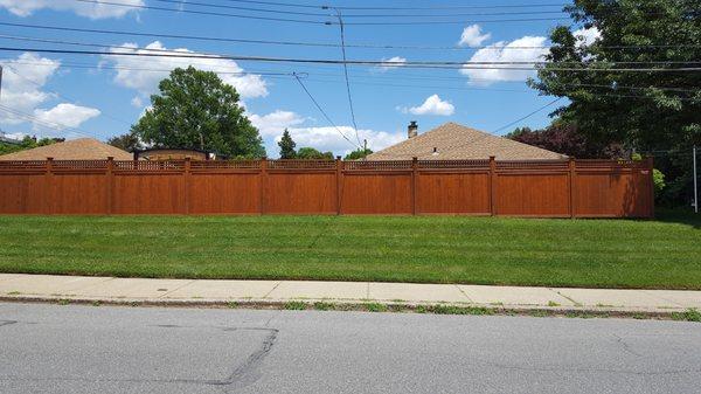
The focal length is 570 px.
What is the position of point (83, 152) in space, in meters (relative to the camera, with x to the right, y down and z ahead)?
(-15.67, -2.61, 33.25)

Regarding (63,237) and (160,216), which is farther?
(160,216)

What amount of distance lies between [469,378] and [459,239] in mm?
10551

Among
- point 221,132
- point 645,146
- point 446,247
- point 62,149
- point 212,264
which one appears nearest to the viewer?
point 212,264

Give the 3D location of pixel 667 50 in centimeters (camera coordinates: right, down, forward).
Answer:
(1011, -466, 1806)

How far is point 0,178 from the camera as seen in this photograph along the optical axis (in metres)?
21.2

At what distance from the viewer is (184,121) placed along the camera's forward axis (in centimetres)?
7125

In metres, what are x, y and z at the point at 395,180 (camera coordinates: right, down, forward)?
(1.59, -0.58, 20.03)

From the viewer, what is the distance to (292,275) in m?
11.3

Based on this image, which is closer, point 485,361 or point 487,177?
point 485,361

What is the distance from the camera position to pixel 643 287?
10.8m

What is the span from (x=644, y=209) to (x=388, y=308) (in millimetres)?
14339

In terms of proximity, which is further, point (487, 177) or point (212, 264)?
point (487, 177)

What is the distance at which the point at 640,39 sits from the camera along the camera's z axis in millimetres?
18703

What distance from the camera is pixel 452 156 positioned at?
3247cm

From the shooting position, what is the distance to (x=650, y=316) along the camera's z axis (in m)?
8.68

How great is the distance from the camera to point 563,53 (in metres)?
21.7

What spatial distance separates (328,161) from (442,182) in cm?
409

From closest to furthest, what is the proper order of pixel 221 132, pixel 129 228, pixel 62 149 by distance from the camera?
pixel 129 228
pixel 62 149
pixel 221 132

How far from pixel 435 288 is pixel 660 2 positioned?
14.5 m

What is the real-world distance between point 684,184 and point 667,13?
1883 cm

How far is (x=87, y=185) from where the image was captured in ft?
68.4

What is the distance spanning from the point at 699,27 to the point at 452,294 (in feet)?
46.1
